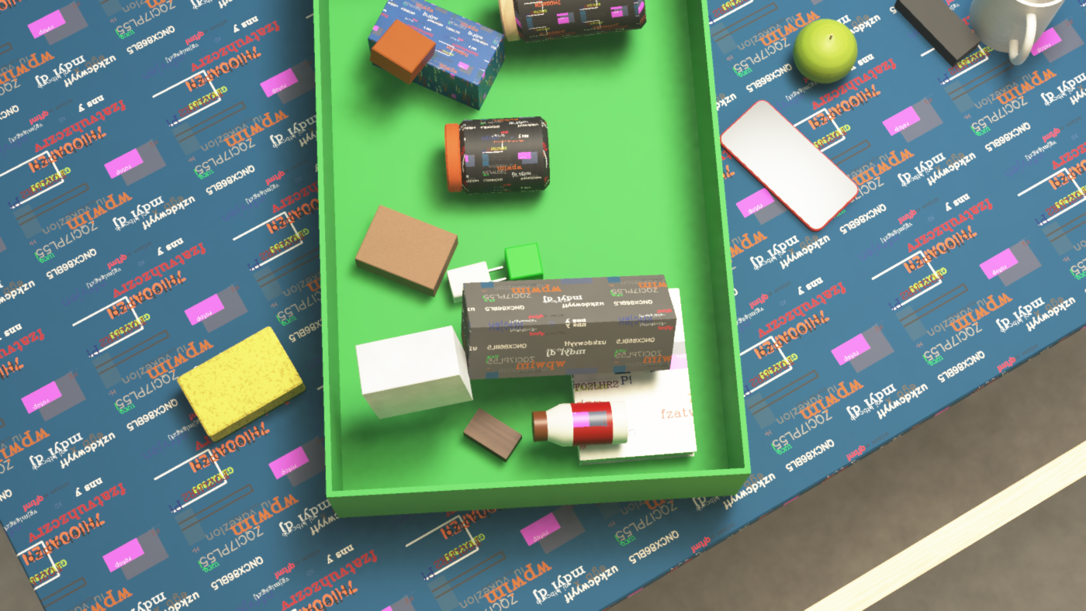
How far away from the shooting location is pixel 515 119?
5.960 feet

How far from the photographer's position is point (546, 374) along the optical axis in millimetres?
1728

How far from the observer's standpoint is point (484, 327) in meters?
1.678

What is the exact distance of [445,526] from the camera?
1767mm

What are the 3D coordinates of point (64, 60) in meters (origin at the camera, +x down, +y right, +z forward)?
(-0.264, -0.515, 1.899)

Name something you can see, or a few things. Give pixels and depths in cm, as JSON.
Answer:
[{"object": "mug", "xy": [1011, 24], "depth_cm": 185.8}, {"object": "bottle", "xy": [582, 424], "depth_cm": 172.3}]

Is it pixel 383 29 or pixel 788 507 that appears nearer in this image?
pixel 383 29

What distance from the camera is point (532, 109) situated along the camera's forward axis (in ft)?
6.198

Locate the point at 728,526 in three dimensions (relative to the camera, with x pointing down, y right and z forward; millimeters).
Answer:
(222, 186, 1771)

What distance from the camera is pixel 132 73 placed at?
1.897 m

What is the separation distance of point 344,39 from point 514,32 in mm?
200

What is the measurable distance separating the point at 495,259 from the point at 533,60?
0.752 feet

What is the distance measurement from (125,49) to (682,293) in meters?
0.655

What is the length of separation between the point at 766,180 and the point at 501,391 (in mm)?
360

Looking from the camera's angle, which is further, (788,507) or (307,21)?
(788,507)

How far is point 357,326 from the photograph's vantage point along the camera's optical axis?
5.970ft

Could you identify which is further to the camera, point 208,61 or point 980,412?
point 980,412

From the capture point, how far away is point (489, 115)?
74.26 inches
